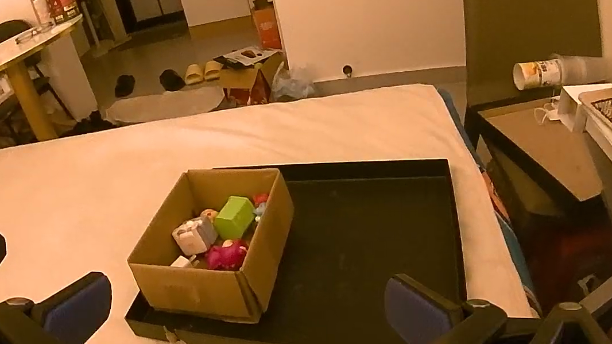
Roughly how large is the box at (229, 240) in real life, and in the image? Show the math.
Actual size ≈ 18.7 cm
Endpoints: (146, 228), (283, 249)
Size in pixels = √((283 - 146)² + (249 - 228)²) = 139 px
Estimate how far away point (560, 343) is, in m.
0.07
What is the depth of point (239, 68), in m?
1.89
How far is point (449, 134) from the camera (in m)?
0.73
